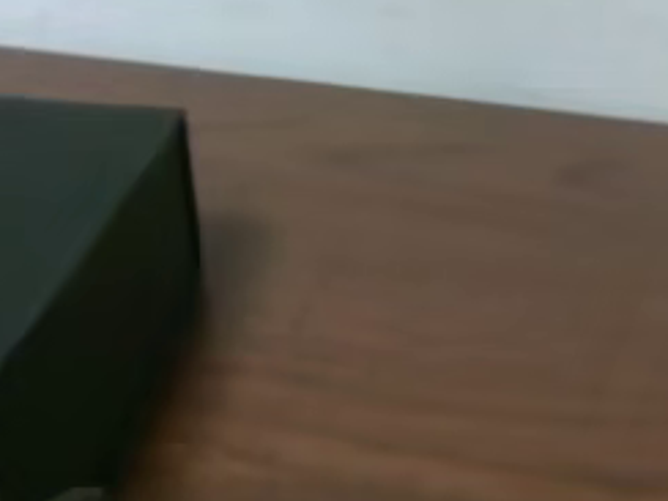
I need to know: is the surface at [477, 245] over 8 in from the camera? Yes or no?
yes
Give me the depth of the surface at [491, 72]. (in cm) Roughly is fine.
approx. 60 cm
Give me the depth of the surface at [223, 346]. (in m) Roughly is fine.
approx. 0.39 m
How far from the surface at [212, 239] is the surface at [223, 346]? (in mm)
approx. 85 mm
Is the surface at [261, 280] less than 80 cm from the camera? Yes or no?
yes
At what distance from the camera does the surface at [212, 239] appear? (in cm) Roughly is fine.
approx. 46 cm
